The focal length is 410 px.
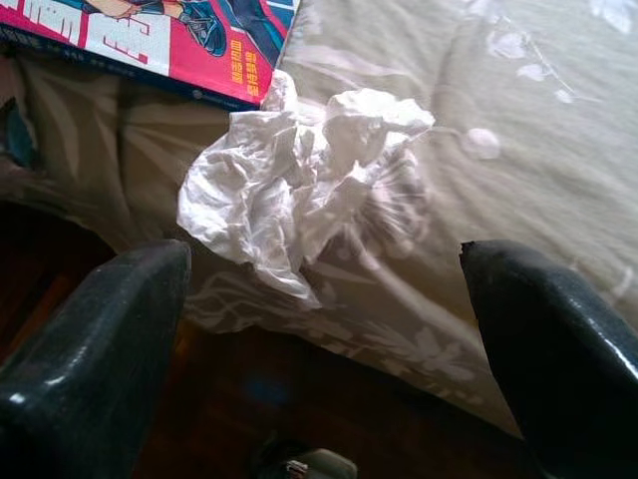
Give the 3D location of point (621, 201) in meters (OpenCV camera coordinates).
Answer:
(0.170, -0.021, 0.221)

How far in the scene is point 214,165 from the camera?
210 millimetres

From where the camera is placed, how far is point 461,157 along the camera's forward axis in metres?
0.226

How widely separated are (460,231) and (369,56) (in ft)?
0.396

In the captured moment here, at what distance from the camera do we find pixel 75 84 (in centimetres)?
22.9

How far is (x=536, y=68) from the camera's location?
0.807 ft

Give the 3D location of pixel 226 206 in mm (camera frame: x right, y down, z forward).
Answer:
(-48, -17, 209)

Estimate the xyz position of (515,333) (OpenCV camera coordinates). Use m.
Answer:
(0.038, 0.018, 0.077)

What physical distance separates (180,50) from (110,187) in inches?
3.67

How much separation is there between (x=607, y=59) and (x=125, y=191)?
0.314 m

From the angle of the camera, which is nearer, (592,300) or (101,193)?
(592,300)

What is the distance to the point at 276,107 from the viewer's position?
226 mm

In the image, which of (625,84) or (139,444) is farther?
(625,84)

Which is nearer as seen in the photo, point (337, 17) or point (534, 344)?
point (534, 344)

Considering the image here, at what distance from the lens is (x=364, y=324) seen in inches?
9.59

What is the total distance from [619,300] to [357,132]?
0.166 metres

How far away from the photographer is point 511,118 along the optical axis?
0.234m

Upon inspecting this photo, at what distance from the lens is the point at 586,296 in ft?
0.215

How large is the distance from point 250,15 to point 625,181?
0.237m

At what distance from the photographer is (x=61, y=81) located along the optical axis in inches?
9.04

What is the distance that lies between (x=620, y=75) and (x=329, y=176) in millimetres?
197
